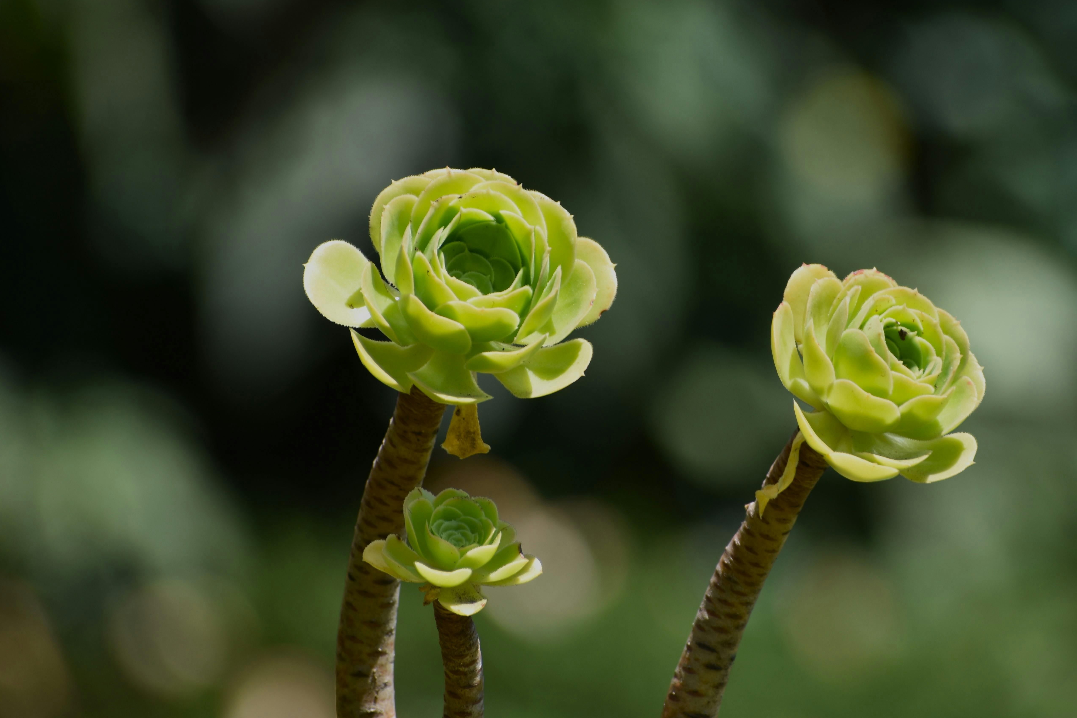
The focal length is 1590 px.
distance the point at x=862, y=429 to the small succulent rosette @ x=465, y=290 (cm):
13.1
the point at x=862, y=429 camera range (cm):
49.6
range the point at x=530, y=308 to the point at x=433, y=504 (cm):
7.0
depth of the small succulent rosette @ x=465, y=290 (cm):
49.4
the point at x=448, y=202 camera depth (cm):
51.1
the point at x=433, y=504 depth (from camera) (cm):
50.7
